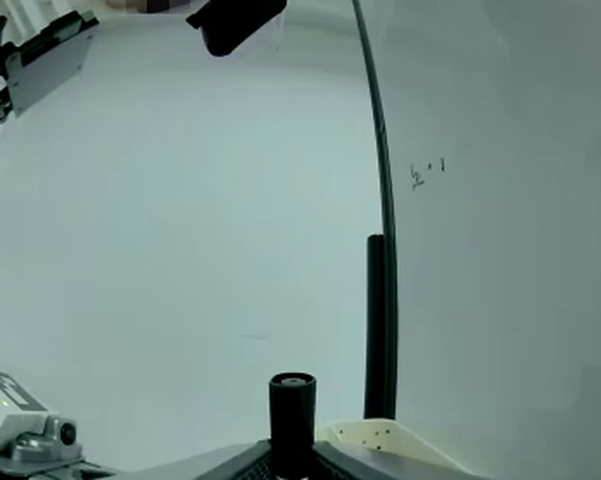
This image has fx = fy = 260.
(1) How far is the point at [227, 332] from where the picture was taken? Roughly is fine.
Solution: It's about 101 cm away.
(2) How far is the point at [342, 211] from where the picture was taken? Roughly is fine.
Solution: It's about 124 cm away.
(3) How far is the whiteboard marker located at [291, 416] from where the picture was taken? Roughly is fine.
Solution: It's about 8 cm away.
